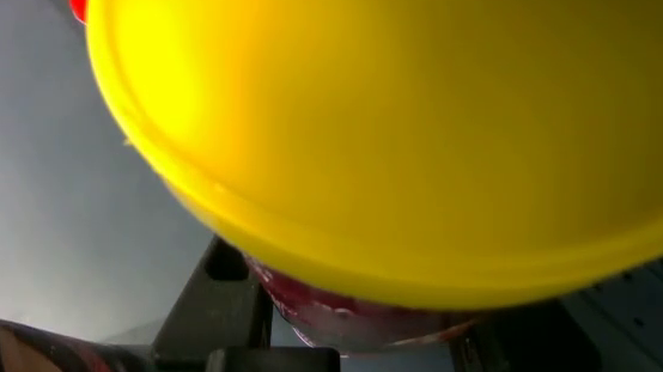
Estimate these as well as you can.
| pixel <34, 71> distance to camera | 303 mm |
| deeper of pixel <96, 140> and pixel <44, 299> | Pixel <96, 140> |
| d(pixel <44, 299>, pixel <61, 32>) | 233 mm |
